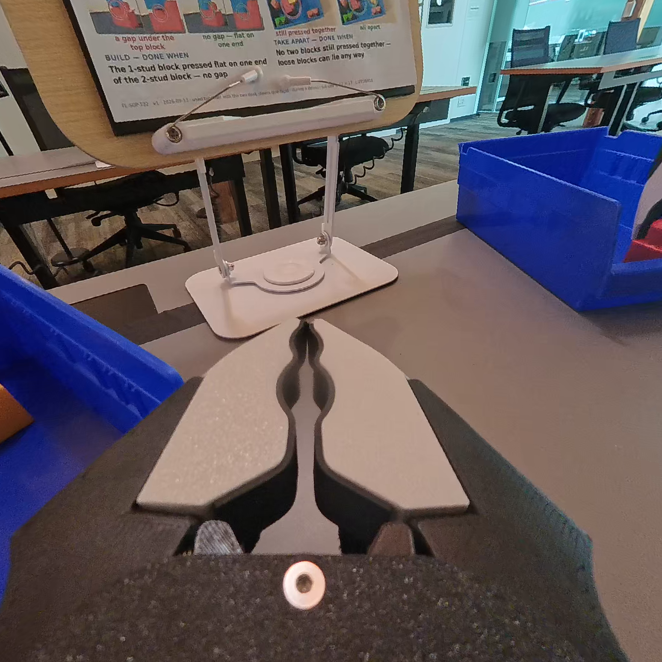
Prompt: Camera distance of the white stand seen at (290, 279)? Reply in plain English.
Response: It's 396 mm away.

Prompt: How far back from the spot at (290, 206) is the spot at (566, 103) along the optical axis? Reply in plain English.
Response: 1459 mm.

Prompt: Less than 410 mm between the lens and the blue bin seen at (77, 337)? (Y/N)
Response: Y.

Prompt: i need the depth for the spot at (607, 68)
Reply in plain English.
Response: I'd say 2440 mm.

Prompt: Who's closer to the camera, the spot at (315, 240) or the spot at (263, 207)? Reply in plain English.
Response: Should be the spot at (315, 240).

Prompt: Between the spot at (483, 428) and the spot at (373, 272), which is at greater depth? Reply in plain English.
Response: The spot at (373, 272).

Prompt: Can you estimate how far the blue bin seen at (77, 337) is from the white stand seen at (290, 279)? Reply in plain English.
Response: Close to 234 mm.

